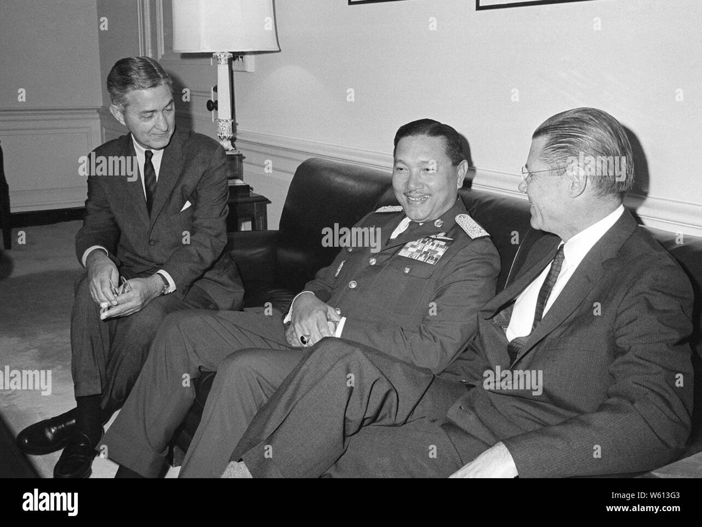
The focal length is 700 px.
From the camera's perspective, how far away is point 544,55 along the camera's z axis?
6.83 feet

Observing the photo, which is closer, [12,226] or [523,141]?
[523,141]

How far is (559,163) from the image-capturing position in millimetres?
1421

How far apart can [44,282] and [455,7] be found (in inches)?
119

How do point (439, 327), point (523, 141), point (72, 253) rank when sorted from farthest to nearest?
point (72, 253), point (523, 141), point (439, 327)

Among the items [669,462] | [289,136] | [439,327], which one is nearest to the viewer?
[669,462]

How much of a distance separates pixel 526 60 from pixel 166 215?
4.25ft

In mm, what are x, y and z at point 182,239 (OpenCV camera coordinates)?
(-591, -83, 2448)

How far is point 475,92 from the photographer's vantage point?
235cm

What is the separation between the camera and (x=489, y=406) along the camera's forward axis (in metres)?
1.47

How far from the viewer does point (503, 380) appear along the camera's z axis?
1468mm

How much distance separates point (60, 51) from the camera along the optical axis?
18.7 ft

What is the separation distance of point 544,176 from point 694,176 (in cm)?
53

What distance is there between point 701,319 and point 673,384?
276 millimetres

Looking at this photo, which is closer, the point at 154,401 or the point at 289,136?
the point at 154,401

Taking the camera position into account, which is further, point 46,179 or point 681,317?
point 46,179

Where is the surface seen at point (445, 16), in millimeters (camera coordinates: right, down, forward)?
(332, -863, 2439)

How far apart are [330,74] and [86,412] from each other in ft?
5.76

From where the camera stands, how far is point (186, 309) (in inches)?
87.5

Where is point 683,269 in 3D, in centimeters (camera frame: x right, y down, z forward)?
(71, 1, 149)

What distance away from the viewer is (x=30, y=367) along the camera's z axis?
2985mm

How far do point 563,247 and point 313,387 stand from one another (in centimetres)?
62

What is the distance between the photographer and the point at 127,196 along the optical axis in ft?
7.95
